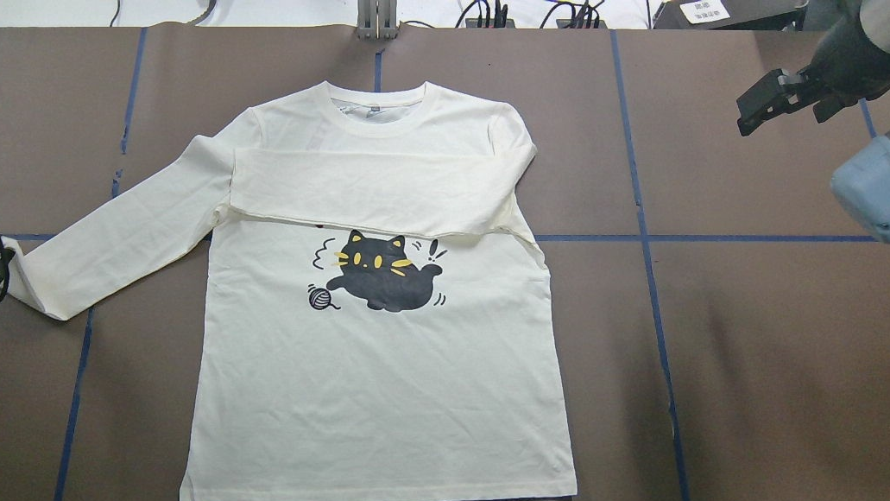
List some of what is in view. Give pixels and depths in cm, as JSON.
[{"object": "aluminium frame post", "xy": [376, 19], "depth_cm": 99.1}]
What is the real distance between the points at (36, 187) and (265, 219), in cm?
36.3
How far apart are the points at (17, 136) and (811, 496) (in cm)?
125.6
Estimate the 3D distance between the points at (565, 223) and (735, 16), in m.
0.58
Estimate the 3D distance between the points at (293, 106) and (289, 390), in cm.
46.6
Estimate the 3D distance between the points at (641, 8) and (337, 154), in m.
0.73
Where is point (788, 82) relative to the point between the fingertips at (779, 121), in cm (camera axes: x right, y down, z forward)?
-5.7, -0.6, -10.1
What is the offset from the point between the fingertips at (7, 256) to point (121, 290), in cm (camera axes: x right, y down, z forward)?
11.7, 4.3, 7.1
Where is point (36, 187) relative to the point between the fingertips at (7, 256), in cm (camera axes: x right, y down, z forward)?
-4.5, -11.9, 14.2
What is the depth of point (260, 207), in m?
0.90
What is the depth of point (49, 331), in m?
0.84
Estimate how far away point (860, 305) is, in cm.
86.6
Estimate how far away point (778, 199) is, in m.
0.93
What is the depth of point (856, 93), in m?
0.57
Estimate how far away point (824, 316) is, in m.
0.86
